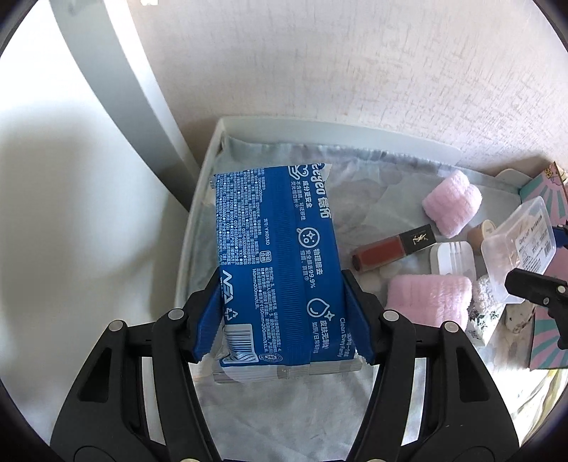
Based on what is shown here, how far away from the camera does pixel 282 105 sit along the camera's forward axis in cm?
18.9

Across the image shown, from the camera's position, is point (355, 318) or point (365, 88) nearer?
point (355, 318)

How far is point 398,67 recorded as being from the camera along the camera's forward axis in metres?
0.127

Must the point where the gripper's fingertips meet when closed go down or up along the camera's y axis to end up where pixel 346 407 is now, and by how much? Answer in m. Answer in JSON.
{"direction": "down", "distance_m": 0.123}

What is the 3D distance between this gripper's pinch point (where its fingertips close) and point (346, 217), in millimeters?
107

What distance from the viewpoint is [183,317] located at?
7.2 centimetres

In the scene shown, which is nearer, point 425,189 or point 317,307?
point 317,307

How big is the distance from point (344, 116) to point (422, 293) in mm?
182

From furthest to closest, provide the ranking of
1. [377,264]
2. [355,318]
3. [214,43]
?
1. [377,264]
2. [214,43]
3. [355,318]

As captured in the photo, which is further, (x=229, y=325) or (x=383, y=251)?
(x=383, y=251)

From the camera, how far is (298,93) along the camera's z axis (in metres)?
0.175

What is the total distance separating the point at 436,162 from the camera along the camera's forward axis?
20.8 centimetres

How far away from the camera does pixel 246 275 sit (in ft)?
0.328

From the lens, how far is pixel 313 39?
121 millimetres

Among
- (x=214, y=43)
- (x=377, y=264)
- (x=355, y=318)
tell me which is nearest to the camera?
(x=355, y=318)

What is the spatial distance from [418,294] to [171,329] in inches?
7.15

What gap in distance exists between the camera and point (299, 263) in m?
0.102

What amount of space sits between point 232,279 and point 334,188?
155 millimetres

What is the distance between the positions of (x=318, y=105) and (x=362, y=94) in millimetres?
44

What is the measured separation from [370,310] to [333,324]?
0.022m

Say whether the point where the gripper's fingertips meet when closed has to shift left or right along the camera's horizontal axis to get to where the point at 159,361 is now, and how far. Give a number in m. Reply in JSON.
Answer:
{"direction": "left", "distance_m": 0.039}

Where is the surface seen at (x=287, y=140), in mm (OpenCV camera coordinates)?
(4, -93, 226)

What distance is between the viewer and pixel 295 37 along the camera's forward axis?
0.121m

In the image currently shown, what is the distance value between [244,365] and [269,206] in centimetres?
8.2

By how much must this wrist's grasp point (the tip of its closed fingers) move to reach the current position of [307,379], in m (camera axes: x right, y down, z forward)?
(0.020, 0.095, 0.019)

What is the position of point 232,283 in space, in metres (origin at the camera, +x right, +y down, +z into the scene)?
(-0.024, 0.027, 0.098)

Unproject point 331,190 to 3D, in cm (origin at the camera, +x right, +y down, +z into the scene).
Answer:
(4.8, -3.5, 21.7)
